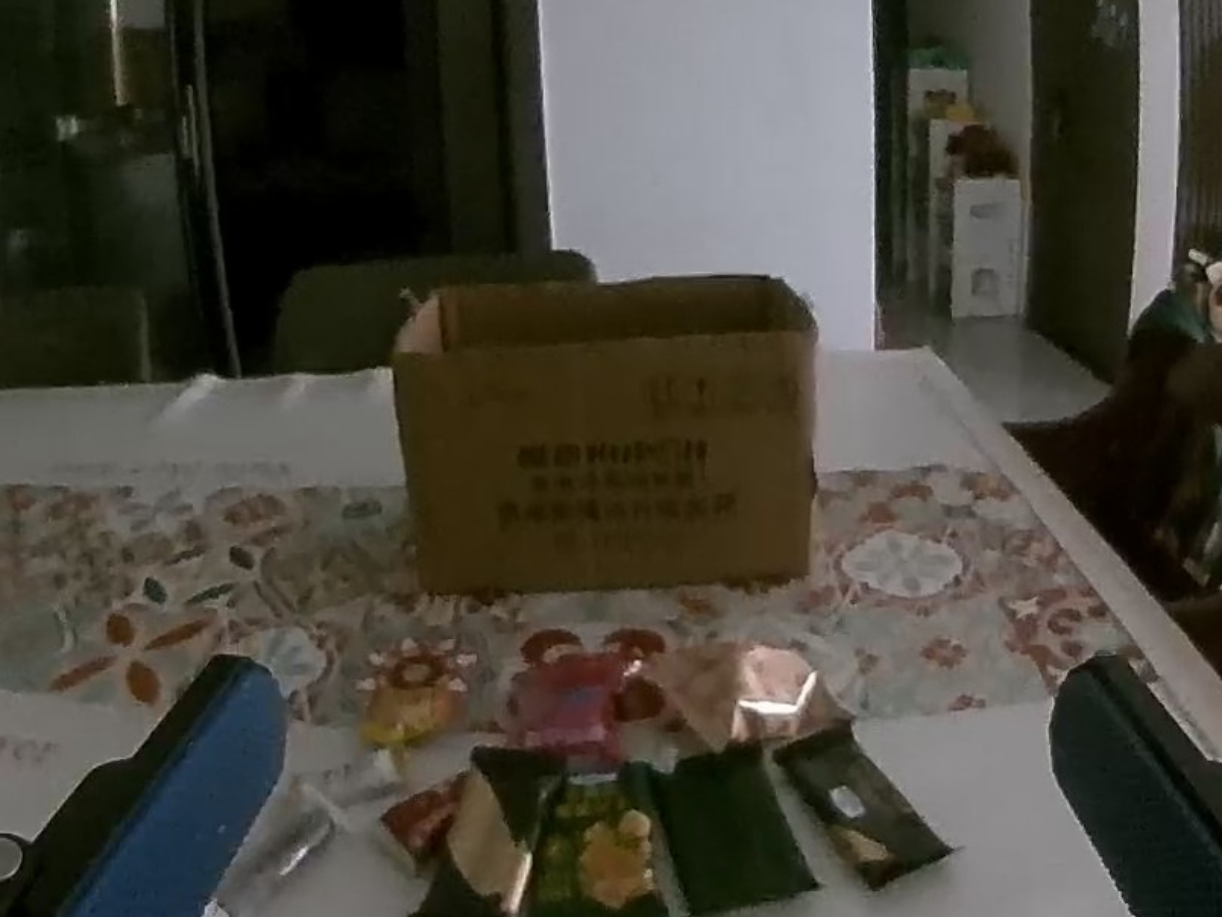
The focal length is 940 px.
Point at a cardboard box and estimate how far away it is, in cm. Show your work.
Location: (591, 436)
Endpoints: (401, 443), (812, 426)
Size in the image = √((812 − 401)² + (443 − 426)²) = 411 px
True size ≈ 22.3 cm
Distance from the camera = focal length × true size ÷ size in the image = 940 × 22.3 ÷ 411 = 51.0 cm
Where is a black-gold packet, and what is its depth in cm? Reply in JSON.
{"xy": [835, 779], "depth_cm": 35.7}
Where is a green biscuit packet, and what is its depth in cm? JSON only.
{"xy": [733, 853], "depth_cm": 32.0}
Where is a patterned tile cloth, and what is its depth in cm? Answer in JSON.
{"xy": [937, 600], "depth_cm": 50.3}
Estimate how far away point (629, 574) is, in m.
0.528
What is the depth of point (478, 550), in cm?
51.9
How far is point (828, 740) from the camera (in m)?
0.380
